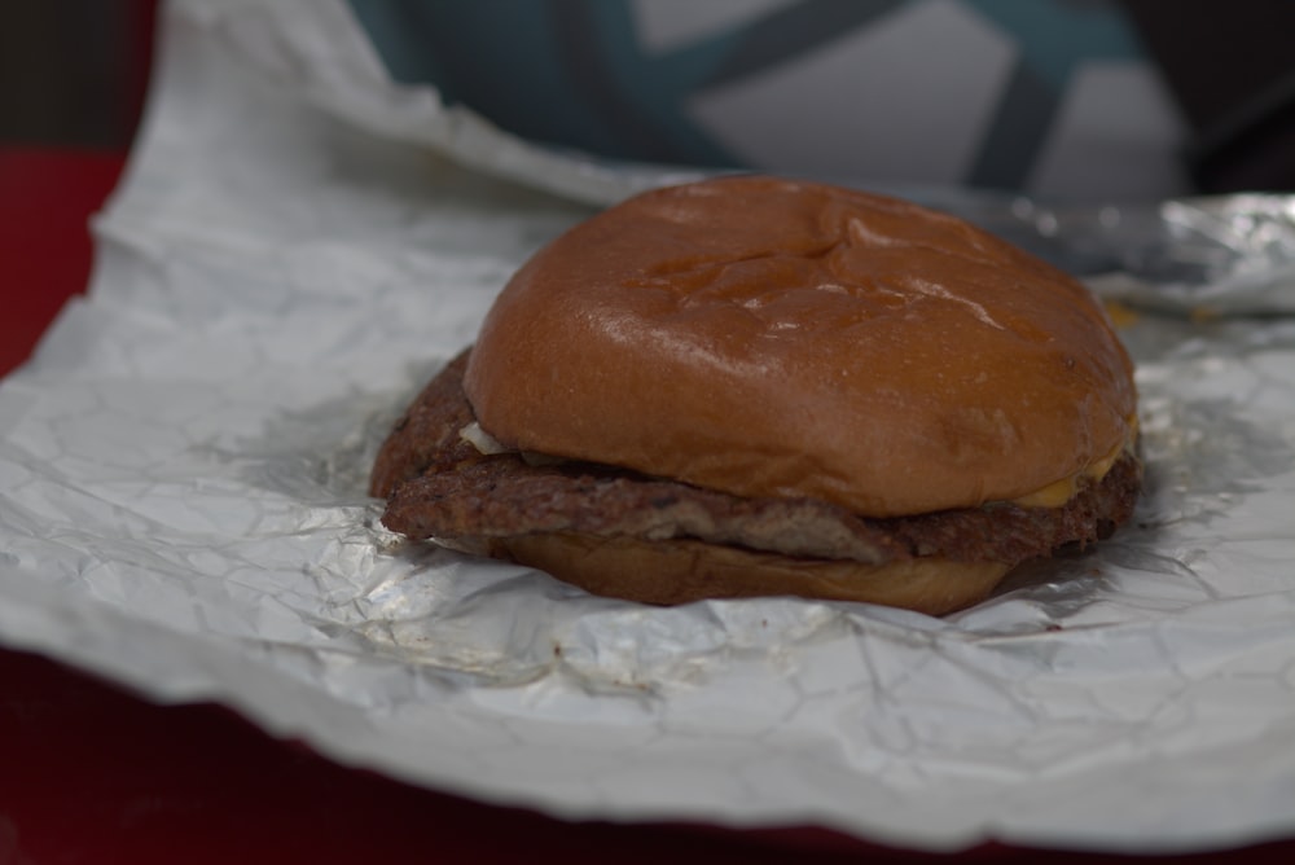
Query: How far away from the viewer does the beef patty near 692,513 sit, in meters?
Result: 0.300 meters, roughly.
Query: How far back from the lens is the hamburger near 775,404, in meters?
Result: Somewhere near 0.303 meters.
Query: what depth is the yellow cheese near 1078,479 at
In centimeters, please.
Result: Maybe 32.6 centimeters.
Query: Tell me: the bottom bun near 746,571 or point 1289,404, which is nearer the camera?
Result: The bottom bun near 746,571, I think.
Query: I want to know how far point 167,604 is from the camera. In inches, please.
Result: 12.4 inches.
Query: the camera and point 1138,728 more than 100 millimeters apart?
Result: yes
